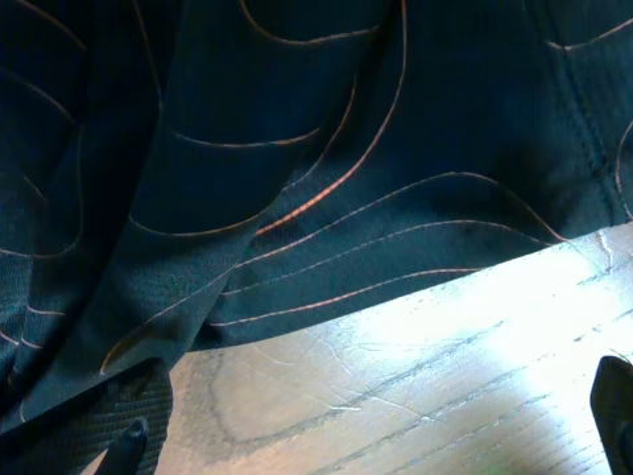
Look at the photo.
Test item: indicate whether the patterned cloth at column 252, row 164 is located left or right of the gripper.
left
